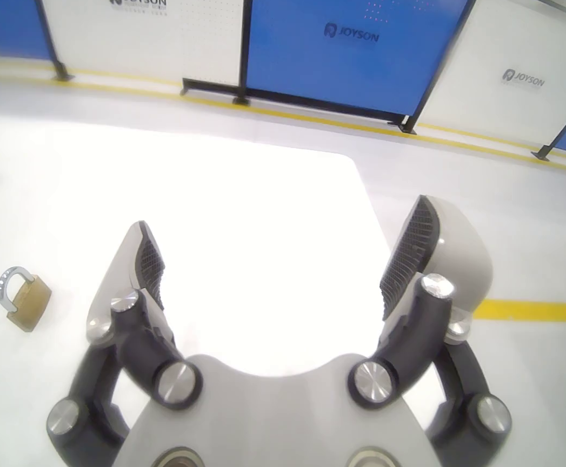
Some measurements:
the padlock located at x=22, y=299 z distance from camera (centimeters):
23.5
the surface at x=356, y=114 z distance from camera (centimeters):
214.0
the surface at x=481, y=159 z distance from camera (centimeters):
208.8
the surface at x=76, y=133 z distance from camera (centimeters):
46.2
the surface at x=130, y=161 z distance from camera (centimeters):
43.4
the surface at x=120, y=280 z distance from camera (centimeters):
8.8
